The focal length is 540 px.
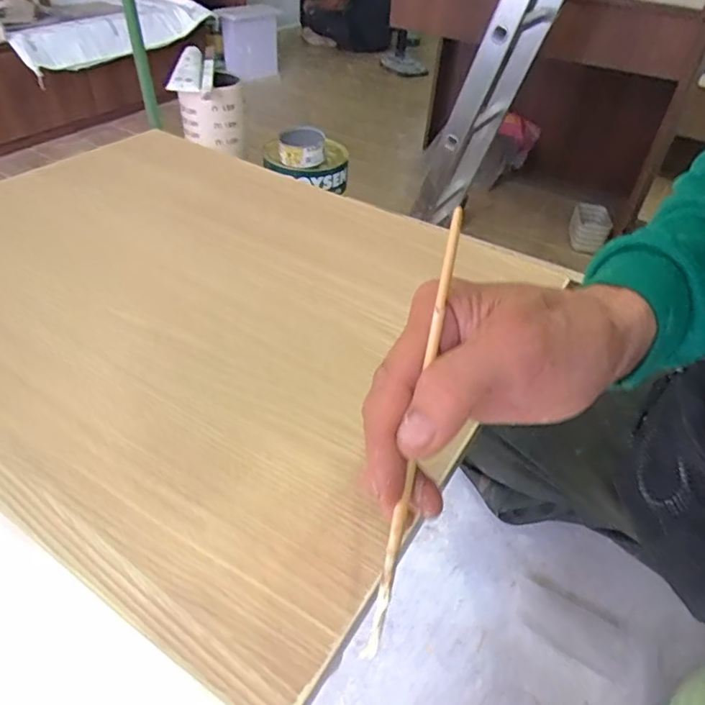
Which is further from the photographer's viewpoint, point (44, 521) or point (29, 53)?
point (29, 53)

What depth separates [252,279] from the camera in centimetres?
42.8

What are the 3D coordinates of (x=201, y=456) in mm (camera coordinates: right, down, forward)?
(-83, 57, 298)

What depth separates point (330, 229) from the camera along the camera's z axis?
0.491m

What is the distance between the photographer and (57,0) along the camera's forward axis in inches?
84.49

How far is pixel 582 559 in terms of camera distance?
63.9cm

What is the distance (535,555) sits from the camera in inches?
25.31

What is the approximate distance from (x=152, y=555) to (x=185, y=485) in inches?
1.63

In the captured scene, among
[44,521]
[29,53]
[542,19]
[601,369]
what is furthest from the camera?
[29,53]

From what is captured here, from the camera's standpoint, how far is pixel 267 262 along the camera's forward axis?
44.6cm

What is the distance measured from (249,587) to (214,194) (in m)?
0.388

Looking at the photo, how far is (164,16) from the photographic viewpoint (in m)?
2.305

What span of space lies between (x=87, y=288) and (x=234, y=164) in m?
0.236

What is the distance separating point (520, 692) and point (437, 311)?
511mm

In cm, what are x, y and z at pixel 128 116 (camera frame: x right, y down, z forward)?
(-102.5, -107.7, 246.3)

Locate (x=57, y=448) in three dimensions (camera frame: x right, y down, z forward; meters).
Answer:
(-0.161, 0.053, 0.295)

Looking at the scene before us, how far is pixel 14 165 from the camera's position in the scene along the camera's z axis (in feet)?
7.003

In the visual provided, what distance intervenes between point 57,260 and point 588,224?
1.738 metres

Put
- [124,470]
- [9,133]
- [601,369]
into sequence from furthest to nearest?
[9,133] → [124,470] → [601,369]

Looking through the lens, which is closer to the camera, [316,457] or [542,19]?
[316,457]

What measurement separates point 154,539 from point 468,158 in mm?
1638

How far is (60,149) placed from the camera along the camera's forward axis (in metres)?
2.231

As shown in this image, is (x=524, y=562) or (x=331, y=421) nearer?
(x=331, y=421)
